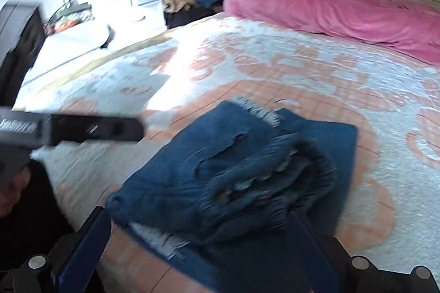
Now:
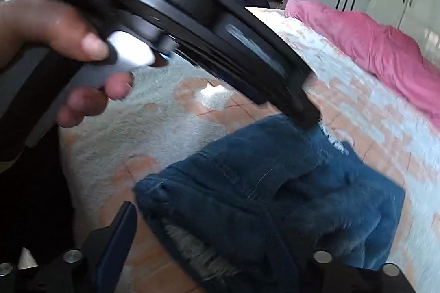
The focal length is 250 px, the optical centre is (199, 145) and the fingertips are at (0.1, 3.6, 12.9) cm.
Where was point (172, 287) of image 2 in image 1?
[154, 274]
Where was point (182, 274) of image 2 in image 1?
[158, 261]
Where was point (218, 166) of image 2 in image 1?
[155, 170]
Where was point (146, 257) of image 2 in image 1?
[130, 257]
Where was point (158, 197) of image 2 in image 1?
[114, 207]
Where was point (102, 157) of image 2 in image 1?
[86, 198]
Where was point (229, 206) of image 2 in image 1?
[160, 196]
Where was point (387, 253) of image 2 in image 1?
[341, 190]
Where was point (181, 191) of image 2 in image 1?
[125, 197]
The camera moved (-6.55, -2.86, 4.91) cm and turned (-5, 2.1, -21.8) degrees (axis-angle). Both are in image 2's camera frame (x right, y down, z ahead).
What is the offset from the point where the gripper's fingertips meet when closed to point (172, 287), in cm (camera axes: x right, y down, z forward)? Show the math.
In image 1: (154, 274)
Lens distortion: too large to triangulate
Depth ~ 15.7 cm
Right of the camera ~ -1.9 cm
Down from the camera ~ 10.2 cm
Offset = (right, down, depth) - fingertips = (-1.9, 10.2, 15.7) - (0.1, 3.6, 12.9) = (-2.0, 6.6, 2.8) cm
Between the fingers? no
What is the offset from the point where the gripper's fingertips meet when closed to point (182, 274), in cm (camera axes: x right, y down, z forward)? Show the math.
In image 1: (158, 261)
Lens distortion: too large to triangulate
Depth ~ 16.4 cm
Right of the camera ~ -1.2 cm
Down from the camera ~ 9.4 cm
Offset = (right, down, depth) - fingertips = (-1.2, 9.4, 16.4) - (0.1, 3.6, 12.9) = (-1.3, 5.8, 3.5) cm
Between the fingers? no
